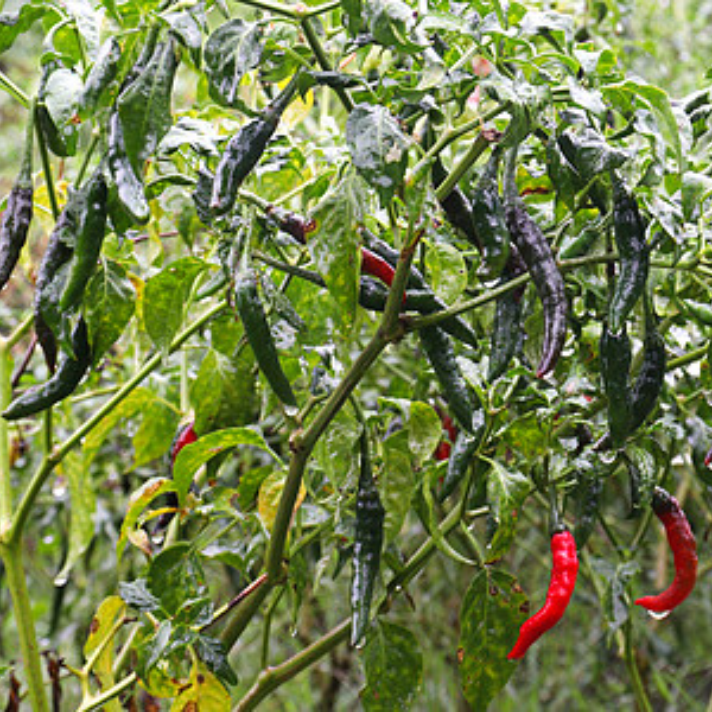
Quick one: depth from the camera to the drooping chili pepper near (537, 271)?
85 centimeters.
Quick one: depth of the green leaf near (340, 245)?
79 centimeters.
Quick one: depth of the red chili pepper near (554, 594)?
98 centimeters.
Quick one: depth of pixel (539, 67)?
81 centimeters.
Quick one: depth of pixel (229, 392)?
101 centimeters.
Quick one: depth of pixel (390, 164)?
76 centimeters.
